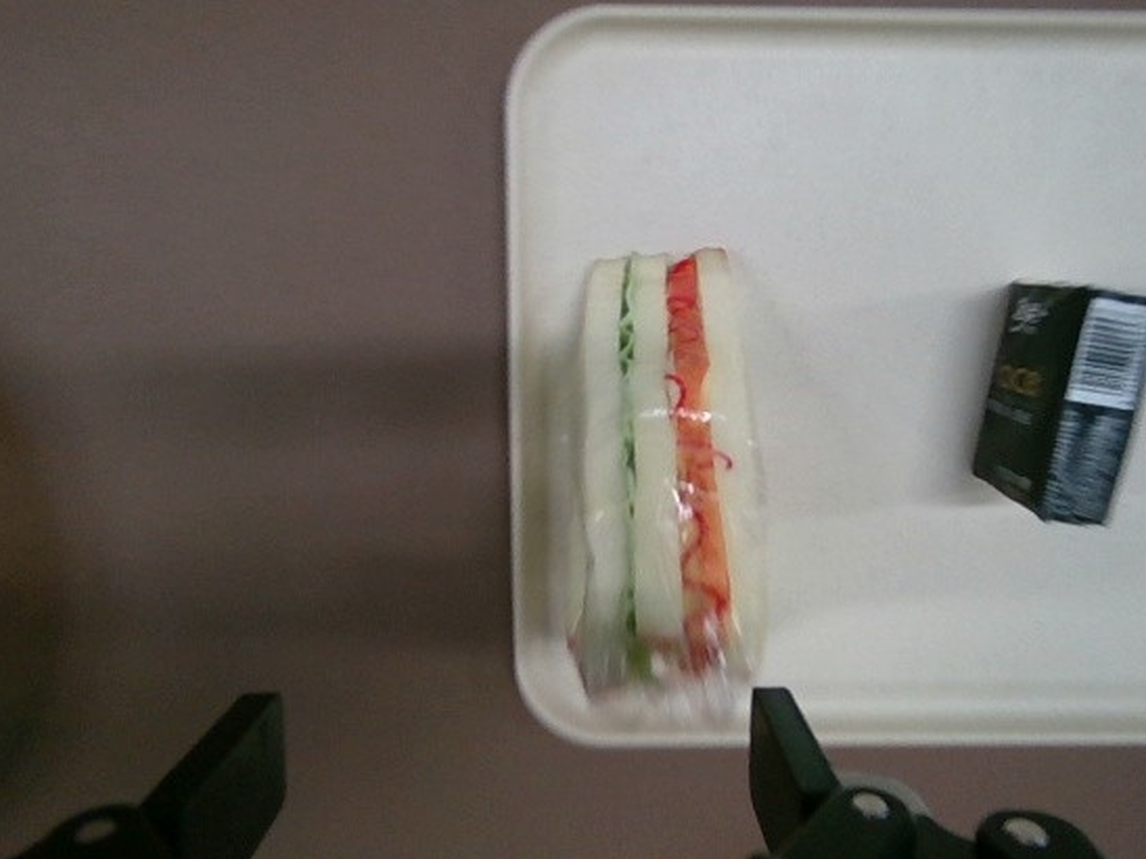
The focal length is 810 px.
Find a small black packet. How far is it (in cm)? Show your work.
Location: (1075, 345)
Opposite edges: (1039, 514), (1089, 287)
Apparent size = √((1089 - 1039)² + (514 - 287)²) = 232 px
Physical size ≈ 7.1 cm
Depth = focal length × physical size / apparent size = 810 × 7.1 / 232 = 24.8 cm
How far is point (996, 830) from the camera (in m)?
0.100
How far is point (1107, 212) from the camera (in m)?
0.290
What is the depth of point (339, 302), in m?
0.296
